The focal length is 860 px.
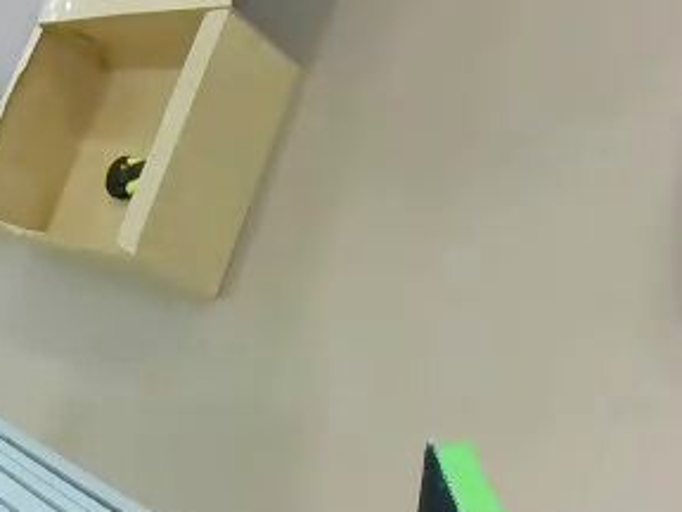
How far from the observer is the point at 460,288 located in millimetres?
490

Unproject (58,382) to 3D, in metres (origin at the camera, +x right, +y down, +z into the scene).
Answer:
(-0.221, 0.102, 0.646)

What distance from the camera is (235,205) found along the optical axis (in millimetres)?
586

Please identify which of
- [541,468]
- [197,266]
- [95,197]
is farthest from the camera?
[95,197]

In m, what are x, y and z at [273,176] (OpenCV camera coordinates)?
(-0.047, -0.055, 0.597)

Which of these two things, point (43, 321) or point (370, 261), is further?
point (43, 321)

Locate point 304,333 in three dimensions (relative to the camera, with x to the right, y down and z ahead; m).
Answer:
(-0.022, 0.048, 0.538)

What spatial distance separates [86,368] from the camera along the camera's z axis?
63.4 cm

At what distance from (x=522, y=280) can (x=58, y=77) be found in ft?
1.497

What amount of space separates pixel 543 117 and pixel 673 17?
100 mm

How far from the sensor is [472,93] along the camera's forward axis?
529 millimetres

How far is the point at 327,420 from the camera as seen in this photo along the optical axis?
50.6cm

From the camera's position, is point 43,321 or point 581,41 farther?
point 43,321

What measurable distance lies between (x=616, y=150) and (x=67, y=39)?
479mm

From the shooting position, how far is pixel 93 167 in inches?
28.45

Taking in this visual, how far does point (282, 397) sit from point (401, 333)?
8.8cm

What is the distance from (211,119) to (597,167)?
0.249 m

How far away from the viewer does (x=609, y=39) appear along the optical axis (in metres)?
0.487

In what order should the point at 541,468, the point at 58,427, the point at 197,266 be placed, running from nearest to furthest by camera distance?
the point at 541,468 → the point at 197,266 → the point at 58,427

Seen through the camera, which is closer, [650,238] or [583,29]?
[650,238]

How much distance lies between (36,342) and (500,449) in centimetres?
41.1

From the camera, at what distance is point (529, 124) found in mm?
500

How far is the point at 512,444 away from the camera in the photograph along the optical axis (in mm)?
440
